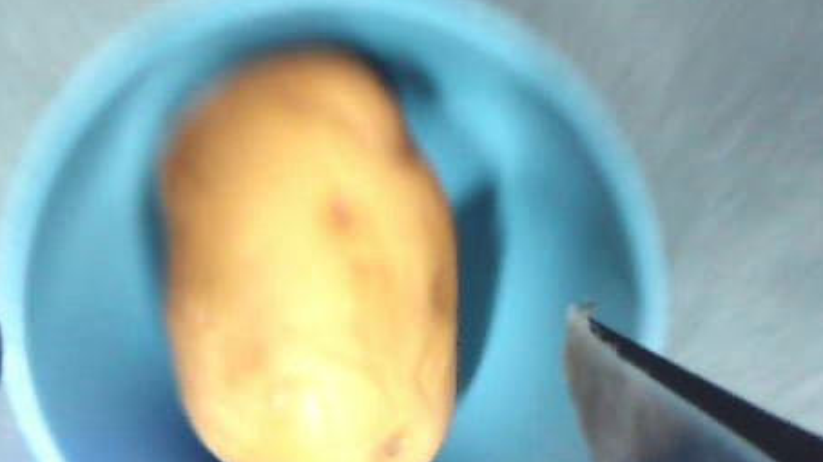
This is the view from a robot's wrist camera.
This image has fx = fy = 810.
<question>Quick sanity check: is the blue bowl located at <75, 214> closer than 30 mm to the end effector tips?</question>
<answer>no</answer>
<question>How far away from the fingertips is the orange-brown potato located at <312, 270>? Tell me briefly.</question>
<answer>Measured from the fingertips, the orange-brown potato located at <312, 270> is 0.6 in away.</answer>
